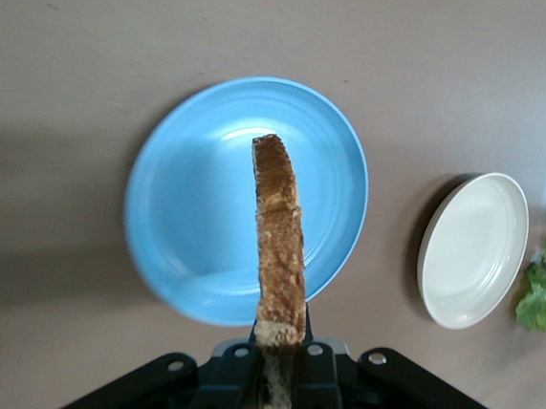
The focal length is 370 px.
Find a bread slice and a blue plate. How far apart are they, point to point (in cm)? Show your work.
Bread slice: at (281, 309), depth ≈ 11.8 cm
Blue plate: at (189, 198), depth ≈ 27.9 cm
Gap across the image ≈ 8.6 cm
Depth gap = 27.9 − 11.8 = 16.1 cm
Distance = √(gap across the image² + depth gap²) = √(8.6² + 16.1²) = 18.3 cm
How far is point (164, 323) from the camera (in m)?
0.29
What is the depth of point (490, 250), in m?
0.50
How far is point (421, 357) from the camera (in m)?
0.48
